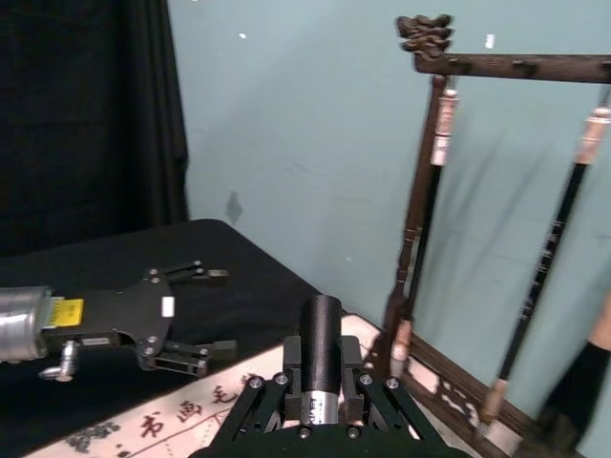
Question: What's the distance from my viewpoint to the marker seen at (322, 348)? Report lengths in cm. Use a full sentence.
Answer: The marker seen at (322, 348) appears at a camera distance of 15.7 cm.

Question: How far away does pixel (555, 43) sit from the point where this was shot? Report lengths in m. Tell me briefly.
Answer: The camera is separated from pixel (555, 43) by 0.292 m.

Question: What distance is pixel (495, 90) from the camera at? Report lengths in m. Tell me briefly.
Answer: The distance from the camera to pixel (495, 90) is 0.334 m.

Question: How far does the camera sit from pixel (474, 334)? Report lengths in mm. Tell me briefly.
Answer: From the lens, pixel (474, 334) is about 402 mm away.

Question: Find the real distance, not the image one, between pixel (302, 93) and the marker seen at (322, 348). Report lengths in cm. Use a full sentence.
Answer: In the real scene, pixel (302, 93) and the marker seen at (322, 348) are separated by 44.3 cm, point to point.

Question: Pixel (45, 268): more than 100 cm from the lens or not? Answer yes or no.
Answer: No

